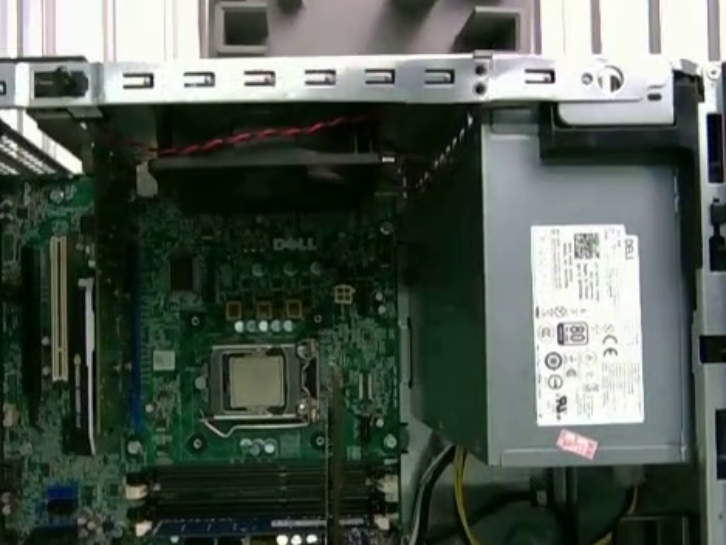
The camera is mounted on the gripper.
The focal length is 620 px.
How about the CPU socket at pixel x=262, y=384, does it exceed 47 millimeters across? Yes
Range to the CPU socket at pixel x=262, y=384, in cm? 37.1 centimeters, roughly.
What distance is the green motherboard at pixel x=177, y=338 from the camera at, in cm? Maybe 37.6 centimeters.
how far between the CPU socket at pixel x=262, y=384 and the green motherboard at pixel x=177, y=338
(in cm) Straight line: 6.0 centimeters.
